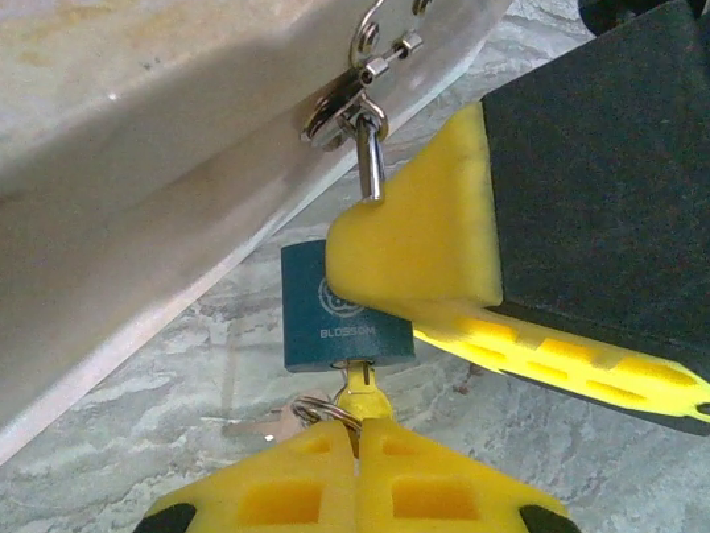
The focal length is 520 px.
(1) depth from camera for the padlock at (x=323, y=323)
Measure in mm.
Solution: It's about 95 mm away.
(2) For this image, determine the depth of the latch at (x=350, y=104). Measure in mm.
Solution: The camera is 98 mm from the latch at (x=350, y=104).
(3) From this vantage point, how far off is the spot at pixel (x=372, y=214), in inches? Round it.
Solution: The spot at pixel (x=372, y=214) sits about 4 in away.
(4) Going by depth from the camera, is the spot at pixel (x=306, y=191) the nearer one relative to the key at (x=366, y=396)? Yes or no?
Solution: No
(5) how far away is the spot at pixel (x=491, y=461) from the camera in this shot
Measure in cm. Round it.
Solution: Roughly 14 cm from the viewpoint.
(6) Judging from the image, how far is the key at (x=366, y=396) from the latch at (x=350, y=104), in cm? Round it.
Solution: I'd say 6 cm.
